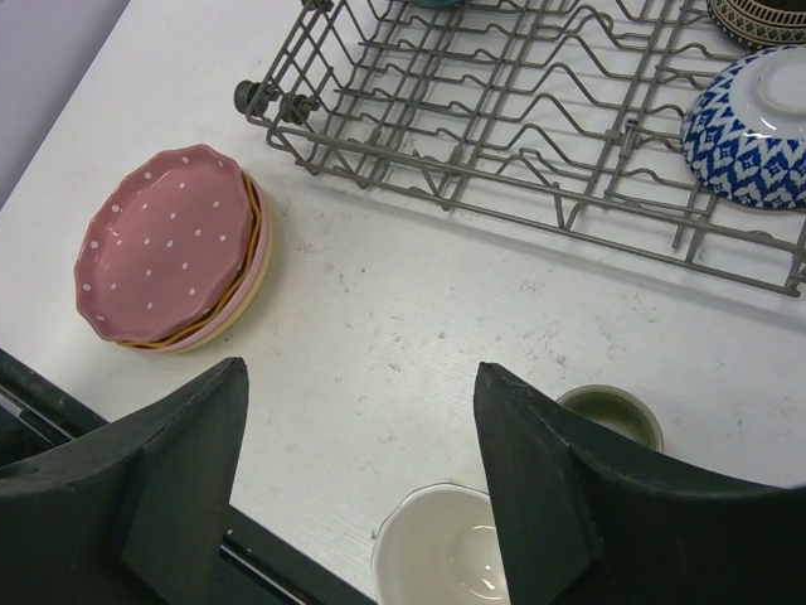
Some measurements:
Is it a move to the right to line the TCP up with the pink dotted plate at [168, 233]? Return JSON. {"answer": false}
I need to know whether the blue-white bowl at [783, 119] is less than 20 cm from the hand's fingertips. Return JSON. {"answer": false}
